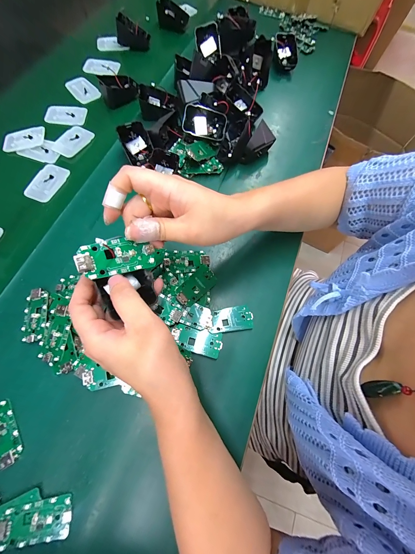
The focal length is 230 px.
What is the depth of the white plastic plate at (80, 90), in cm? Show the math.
Opposite edges: (73, 79), (93, 101)
True size ≈ 5.7 cm
Size in pixels = √((93 - 73)² + (101 - 79)²) = 30 px
Distance = focal length · true size / size in pixels = 230 · 5.7 / 30 = 43.7 cm
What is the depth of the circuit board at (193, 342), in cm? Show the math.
Opposite edges: (170, 329), (222, 345)
True size ≈ 6.8 cm
Size in pixels = √((222 - 170)² + (345 - 329)²) = 54 px
Distance = focal length · true size / size in pixels = 230 · 6.8 / 54 = 29.0 cm
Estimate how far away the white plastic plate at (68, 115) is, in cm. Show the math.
Opposite edges: (45, 114), (86, 117)
True size ≈ 7.4 cm
Size in pixels = √((86 - 45)² + (117 - 114)²) = 41 px
Distance = focal length · true size / size in pixels = 230 · 7.4 / 41 = 41.5 cm
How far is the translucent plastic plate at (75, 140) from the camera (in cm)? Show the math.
Opposite edges: (59, 154), (86, 129)
True size ≈ 6.3 cm
Size in pixels = √((86 - 59)² + (154 - 129)²) = 37 px
Distance = focal length · true size / size in pixels = 230 · 6.3 / 37 = 39.2 cm
